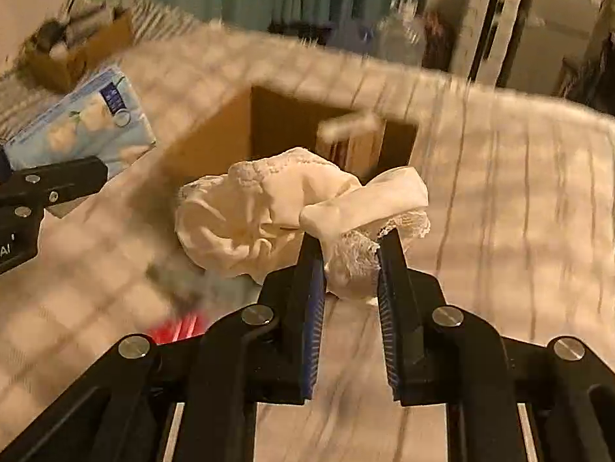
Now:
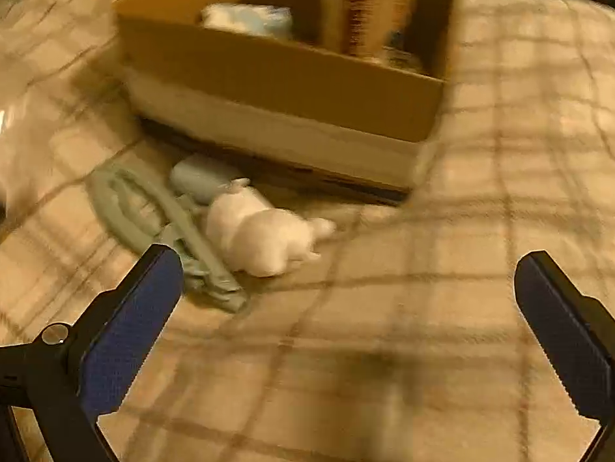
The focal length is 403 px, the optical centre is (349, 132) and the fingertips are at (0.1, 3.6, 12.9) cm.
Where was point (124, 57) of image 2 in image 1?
[167, 183]
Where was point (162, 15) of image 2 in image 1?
[193, 167]
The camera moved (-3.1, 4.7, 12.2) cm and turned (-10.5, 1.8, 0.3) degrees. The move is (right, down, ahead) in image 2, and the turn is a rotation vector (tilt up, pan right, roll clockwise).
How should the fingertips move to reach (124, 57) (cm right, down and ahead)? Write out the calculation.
Same point in image 1: (167, 183)
Lens distortion: too large to triangulate
Depth by eye ≈ 23.8 cm
Right of the camera ≈ -15.2 cm
Down from the camera ≈ -5.1 cm
Offset = (right, down, depth) - fingertips = (-15.2, -5.1, 23.8) - (0.1, 3.6, 12.9) = (-15.3, -8.7, 10.9) cm
If I closed now, would that point be between the fingertips? no
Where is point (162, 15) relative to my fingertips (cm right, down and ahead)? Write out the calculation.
Same point in image 1: (193, 167)
Lens distortion: too large to triangulate
Depth by eye ≈ 27.8 cm
Right of the camera ≈ -14.5 cm
Down from the camera ≈ -9.0 cm
Offset = (right, down, depth) - fingertips = (-14.5, -9.0, 27.8) - (0.1, 3.6, 12.9) = (-14.6, -12.6, 14.9) cm
If I closed now, would that point be between the fingertips? no
